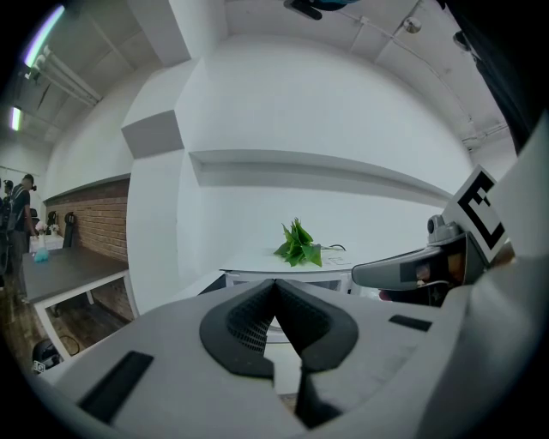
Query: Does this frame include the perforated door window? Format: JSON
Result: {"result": false}
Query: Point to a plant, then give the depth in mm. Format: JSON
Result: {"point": [297, 244], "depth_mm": 357}
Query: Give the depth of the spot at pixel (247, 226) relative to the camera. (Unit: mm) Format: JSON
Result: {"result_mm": 724}
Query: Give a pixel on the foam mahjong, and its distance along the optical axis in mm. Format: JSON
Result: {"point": null, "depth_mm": null}
